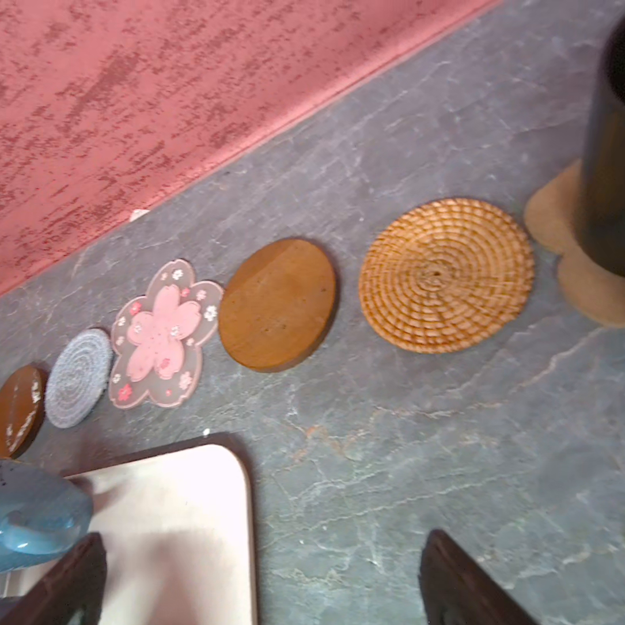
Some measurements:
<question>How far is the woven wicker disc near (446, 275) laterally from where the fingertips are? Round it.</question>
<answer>5 in to the right.</answer>
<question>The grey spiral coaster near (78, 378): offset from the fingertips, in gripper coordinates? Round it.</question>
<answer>8 in to the left; 6 in down; 12 in forward.</answer>
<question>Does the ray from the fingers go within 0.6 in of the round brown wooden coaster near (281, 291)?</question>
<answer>No.</answer>
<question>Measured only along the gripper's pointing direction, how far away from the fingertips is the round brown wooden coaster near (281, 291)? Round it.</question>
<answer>9 in.</answer>
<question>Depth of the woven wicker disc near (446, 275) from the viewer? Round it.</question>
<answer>10 in.</answer>
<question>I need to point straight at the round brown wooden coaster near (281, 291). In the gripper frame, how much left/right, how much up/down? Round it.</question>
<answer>1 in to the right; 1 in down.</answer>
